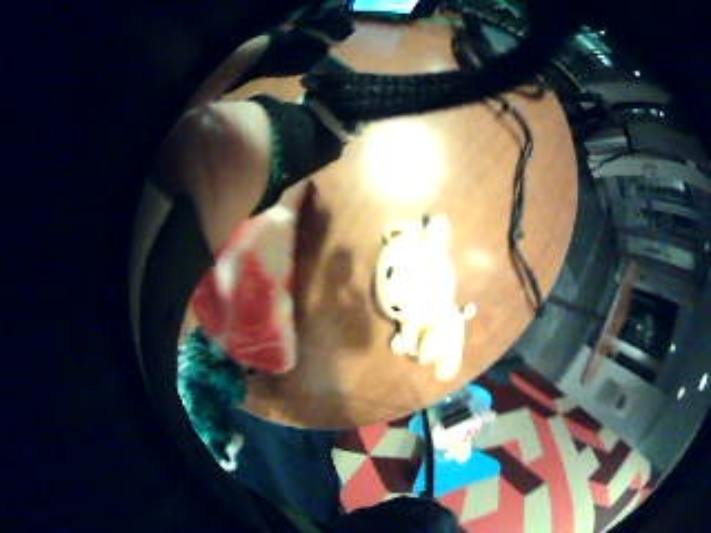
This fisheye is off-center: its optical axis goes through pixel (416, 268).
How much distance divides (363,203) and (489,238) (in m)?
0.119

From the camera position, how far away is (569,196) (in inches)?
7.40

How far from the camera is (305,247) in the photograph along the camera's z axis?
12.7 cm

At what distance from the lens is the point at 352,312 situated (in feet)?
0.479

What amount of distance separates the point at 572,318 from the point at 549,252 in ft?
7.195

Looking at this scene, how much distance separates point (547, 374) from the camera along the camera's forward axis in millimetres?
1465

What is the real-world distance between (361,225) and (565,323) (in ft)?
7.564

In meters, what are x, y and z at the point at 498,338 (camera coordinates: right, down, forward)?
(0.098, 0.084, 0.194)

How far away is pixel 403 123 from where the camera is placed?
12.5cm

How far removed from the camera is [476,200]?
0.510ft

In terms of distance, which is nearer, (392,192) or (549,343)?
(392,192)

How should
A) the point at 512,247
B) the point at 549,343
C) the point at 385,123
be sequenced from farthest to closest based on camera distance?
1. the point at 549,343
2. the point at 512,247
3. the point at 385,123

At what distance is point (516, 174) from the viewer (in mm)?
159

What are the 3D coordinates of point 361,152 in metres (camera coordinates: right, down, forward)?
(-0.045, -0.094, 0.123)

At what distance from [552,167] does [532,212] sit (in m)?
0.086

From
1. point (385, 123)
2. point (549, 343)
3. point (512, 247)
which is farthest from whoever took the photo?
point (549, 343)

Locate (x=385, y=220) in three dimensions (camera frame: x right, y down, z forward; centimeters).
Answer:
(-2.5, -3.8, 14.1)

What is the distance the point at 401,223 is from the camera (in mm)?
144

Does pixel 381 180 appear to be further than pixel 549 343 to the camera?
No

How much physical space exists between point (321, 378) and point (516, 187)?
0.287 metres

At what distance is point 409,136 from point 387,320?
16.3 centimetres

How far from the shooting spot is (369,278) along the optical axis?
0.144 meters

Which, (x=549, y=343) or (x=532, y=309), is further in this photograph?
(x=549, y=343)
